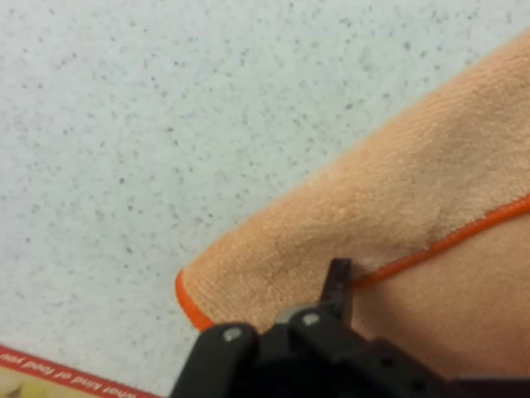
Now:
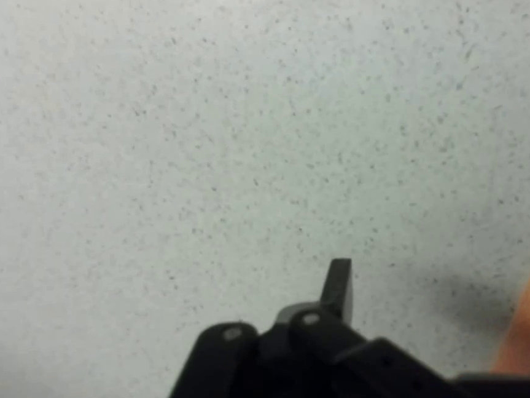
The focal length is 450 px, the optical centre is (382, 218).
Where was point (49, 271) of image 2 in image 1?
out of view
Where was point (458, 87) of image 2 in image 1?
out of view
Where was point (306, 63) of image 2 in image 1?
out of view
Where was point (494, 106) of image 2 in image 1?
out of view
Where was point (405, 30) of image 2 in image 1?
out of view
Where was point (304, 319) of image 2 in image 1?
on the gripper
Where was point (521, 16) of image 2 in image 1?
out of view
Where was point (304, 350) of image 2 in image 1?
on the gripper
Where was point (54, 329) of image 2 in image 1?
out of view
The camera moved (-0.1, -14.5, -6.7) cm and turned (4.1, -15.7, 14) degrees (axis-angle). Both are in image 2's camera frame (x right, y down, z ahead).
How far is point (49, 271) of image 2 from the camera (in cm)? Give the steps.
In image 1: out of view, so can't triangulate
Depth ≈ 30.0 cm
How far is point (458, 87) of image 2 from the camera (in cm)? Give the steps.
In image 1: out of view, so can't triangulate
Depth ≈ 18.5 cm
